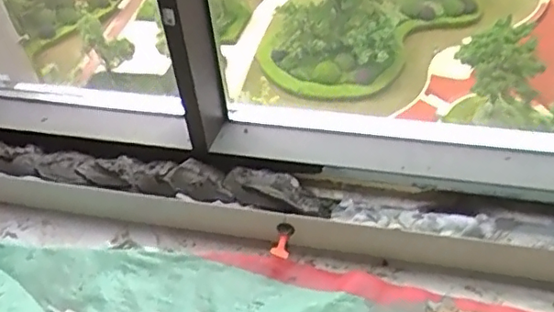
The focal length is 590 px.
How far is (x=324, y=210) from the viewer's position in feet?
3.62

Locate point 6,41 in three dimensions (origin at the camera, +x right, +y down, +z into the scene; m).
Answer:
(-0.620, -0.262, 1.361)

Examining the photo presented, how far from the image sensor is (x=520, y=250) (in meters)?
0.99

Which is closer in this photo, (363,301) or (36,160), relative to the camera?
(363,301)

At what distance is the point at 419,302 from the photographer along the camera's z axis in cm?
100.4

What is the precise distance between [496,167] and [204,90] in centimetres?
55.8

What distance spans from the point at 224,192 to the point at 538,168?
1.890 feet

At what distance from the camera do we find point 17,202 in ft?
3.96

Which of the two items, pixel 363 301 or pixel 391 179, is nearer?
pixel 363 301

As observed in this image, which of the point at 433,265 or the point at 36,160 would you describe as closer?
the point at 433,265

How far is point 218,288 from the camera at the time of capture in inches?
40.63

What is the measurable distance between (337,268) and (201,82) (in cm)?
41.9

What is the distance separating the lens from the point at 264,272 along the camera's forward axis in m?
1.08

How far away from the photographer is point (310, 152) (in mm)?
1152

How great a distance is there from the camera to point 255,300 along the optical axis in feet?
3.32

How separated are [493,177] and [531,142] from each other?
15.2 cm

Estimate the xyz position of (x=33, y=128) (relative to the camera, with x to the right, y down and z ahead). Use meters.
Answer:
(-0.511, -0.059, 1.245)

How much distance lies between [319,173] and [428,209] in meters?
0.21

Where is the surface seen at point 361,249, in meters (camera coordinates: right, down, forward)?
(0.153, 0.168, 1.069)

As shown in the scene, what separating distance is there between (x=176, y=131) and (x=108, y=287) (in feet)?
1.05

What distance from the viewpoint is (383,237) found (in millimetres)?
1048
